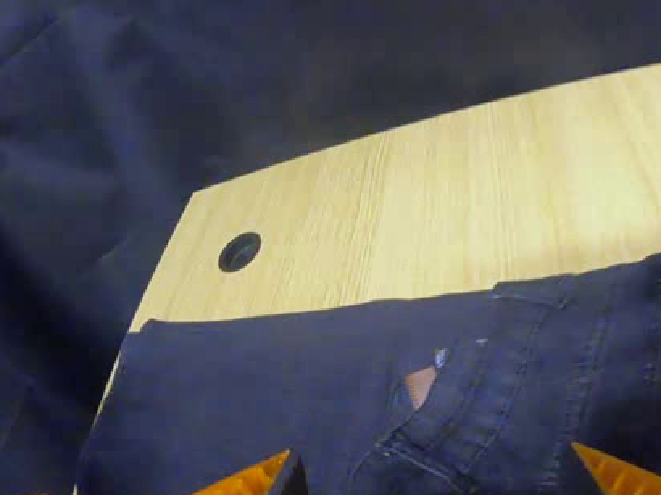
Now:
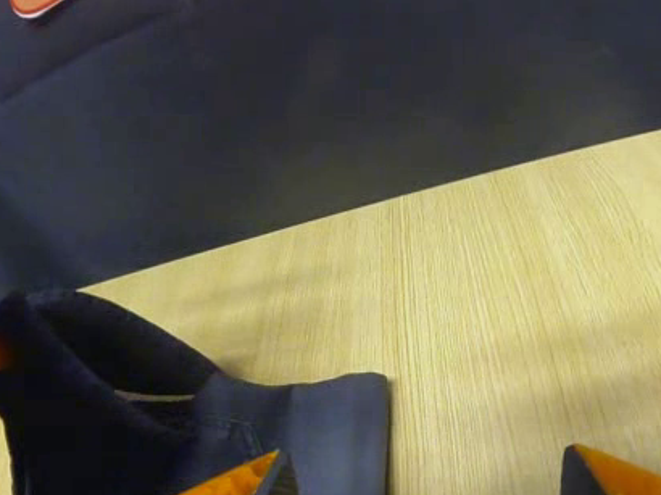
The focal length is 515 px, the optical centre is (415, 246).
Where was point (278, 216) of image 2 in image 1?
[602, 71]
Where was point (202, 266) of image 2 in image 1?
[505, 125]
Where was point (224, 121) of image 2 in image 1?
out of view
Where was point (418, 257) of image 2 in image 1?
out of view
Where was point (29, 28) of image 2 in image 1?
out of view
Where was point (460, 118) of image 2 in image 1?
out of view
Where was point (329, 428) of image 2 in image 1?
out of view
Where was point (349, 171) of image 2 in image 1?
out of view
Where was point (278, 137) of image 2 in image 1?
out of view
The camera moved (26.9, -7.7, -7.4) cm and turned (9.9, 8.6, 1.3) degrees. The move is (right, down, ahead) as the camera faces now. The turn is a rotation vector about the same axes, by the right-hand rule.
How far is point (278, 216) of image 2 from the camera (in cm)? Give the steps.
Same point in image 1: (602, 71)
Lens distortion: too large to triangulate
Depth by eye ≈ 58.6 cm
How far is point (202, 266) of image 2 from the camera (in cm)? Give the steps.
Same point in image 1: (505, 125)
Lens distortion: too large to triangulate
Depth by eye ≈ 58.7 cm
